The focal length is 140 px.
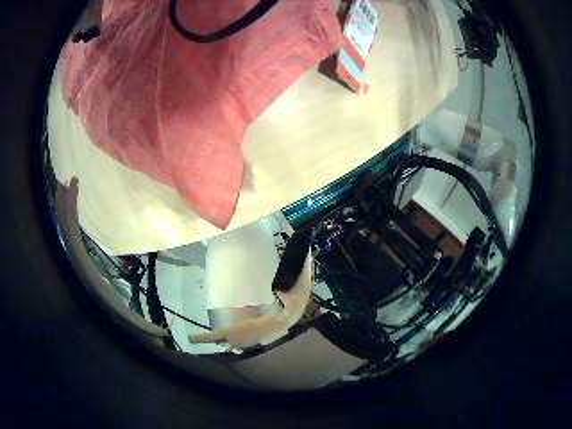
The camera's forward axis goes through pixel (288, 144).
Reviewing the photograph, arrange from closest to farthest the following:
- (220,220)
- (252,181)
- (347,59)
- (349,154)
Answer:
(220,220) < (347,59) < (252,181) < (349,154)

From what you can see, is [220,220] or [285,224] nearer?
[220,220]

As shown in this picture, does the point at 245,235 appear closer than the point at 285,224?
Yes

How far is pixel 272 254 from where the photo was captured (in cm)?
13.5

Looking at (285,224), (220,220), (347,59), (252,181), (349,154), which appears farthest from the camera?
(285,224)

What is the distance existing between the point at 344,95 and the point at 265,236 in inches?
7.18

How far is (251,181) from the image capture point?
3.99 inches

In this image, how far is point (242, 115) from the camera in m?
0.06

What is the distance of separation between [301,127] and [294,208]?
0.15 metres

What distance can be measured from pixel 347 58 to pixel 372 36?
4.9cm

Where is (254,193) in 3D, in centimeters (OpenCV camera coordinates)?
(-2.8, 4.1, 10.7)

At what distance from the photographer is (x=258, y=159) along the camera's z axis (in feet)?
0.32

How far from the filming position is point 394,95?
0.12 metres

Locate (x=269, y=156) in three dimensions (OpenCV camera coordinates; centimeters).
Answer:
(-1.4, 0.8, 9.8)

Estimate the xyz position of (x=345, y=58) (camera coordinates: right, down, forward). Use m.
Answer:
(0.040, -0.060, 0.079)

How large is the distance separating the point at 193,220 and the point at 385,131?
0.22 metres

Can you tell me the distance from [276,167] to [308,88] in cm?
6.2

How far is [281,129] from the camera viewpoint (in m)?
0.09

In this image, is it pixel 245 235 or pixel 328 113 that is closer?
pixel 328 113

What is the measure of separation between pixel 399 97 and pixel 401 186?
0.98 m

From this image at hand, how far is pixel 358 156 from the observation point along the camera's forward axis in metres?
0.13

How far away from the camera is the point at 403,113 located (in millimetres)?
137

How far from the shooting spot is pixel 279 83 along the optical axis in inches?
2.50
